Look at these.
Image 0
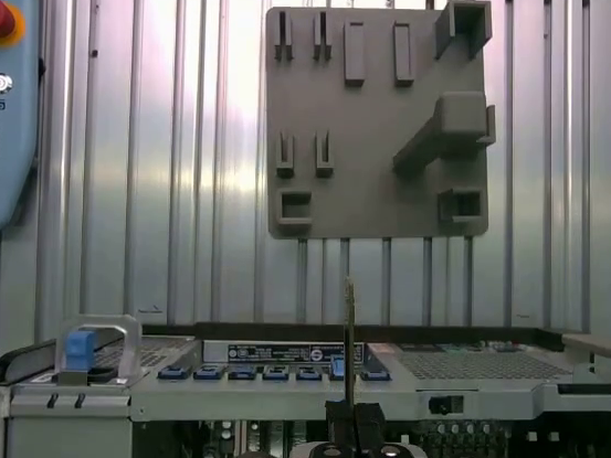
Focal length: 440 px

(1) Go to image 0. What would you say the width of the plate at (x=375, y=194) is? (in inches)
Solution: 7.9 in.
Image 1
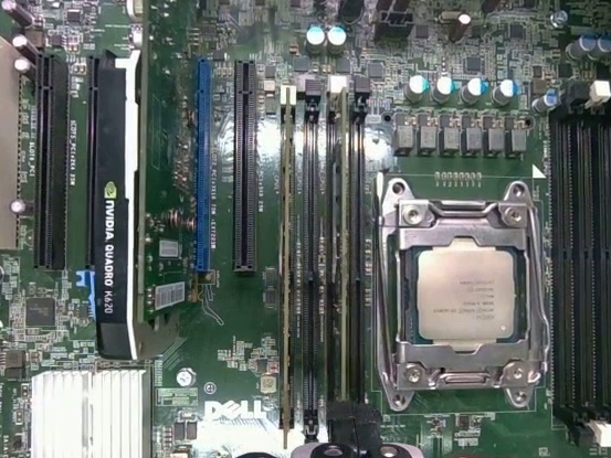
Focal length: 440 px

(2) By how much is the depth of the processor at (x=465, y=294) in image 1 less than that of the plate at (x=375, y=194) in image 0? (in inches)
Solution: 8.6 in.
